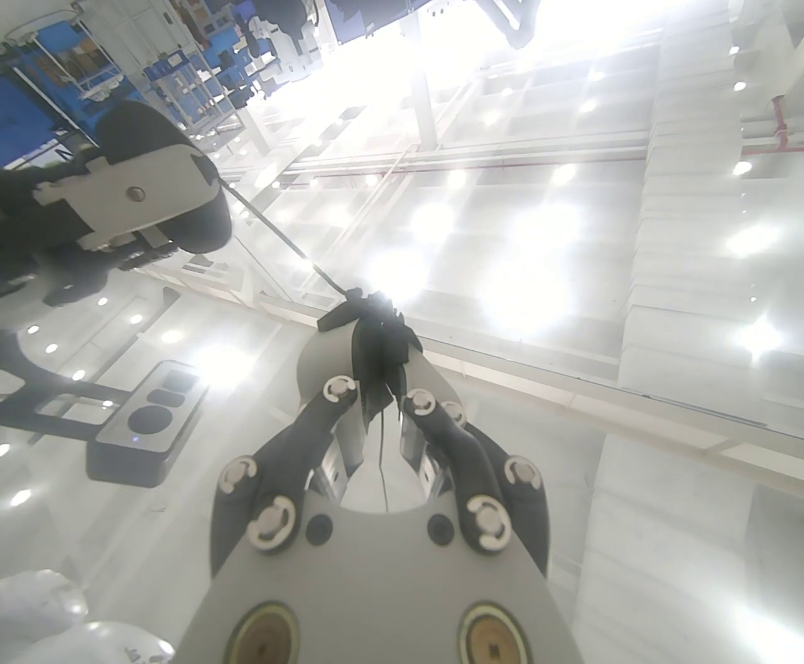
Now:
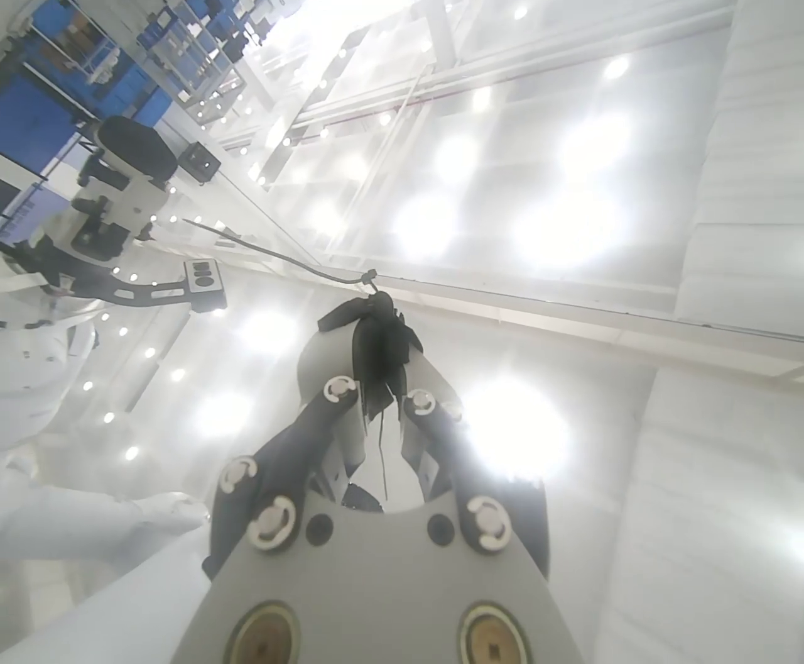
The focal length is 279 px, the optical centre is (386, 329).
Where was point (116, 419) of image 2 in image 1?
[11, 452]
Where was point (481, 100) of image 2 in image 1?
[456, 179]
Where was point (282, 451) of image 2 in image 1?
on the gripper
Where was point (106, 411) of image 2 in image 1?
out of view
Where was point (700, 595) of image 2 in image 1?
out of view
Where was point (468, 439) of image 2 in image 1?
moved
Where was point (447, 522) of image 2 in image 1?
on the gripper
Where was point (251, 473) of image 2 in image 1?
on the gripper
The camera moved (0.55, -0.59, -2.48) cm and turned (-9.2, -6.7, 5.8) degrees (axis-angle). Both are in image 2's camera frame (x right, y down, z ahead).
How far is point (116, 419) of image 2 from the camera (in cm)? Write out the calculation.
Same point in image 1: (11, 452)
Lens distortion: small
Without the rotation = (11, 452) rotated by (9.2, 6.7, -5.8) degrees = (117, 419)
Disparity in x = 117 − 116 = 1 px, too small to triangulate
Depth ≈ 481.4 cm
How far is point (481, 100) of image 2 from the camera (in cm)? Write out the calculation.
Same point in image 1: (456, 179)
Lens distortion: small
Without the rotation = (456, 179) rotated by (9.2, 6.7, -5.8) degrees = (482, 99)
Disparity in x = 482 − 481 = 1 px, too small to triangulate
Depth ≈ 362.9 cm
